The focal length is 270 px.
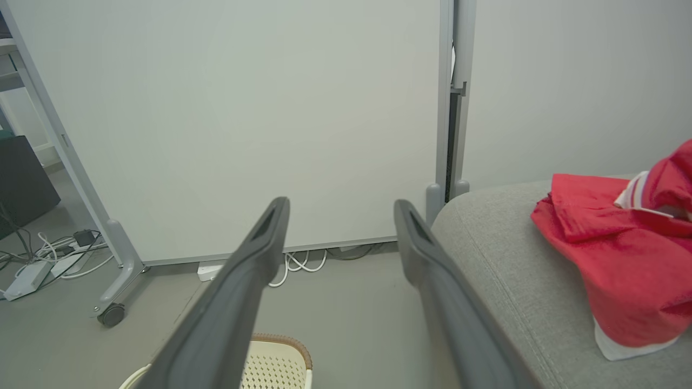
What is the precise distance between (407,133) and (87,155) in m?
0.85

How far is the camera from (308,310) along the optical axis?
696 mm

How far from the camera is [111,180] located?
0.71 metres

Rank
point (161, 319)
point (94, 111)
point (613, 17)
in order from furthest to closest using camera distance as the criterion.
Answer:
point (161, 319), point (94, 111), point (613, 17)

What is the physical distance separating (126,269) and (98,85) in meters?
0.54

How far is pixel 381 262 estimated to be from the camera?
828 mm

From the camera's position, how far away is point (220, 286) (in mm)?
70

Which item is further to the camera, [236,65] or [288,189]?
[288,189]

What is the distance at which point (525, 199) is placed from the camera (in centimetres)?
39.2

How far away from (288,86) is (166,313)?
28.08 inches

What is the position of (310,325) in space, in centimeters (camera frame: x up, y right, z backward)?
(-33.2, -8.3, -65.6)

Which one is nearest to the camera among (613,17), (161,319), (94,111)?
(613,17)

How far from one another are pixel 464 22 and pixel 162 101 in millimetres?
715

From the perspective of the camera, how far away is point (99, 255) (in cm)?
104.7

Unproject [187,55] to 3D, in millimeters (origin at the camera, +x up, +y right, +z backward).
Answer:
(310, -350, -582)

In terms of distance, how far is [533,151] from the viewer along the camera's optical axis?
69.2 cm

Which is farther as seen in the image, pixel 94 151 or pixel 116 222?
pixel 116 222

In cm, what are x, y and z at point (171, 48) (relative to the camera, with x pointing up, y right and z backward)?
(32.3, -38.4, -57.5)

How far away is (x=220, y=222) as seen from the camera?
0.78 m

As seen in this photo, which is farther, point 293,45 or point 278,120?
point 278,120

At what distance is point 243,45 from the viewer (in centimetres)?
57.5

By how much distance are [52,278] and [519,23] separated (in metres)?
1.67

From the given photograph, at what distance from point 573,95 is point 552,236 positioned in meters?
0.58
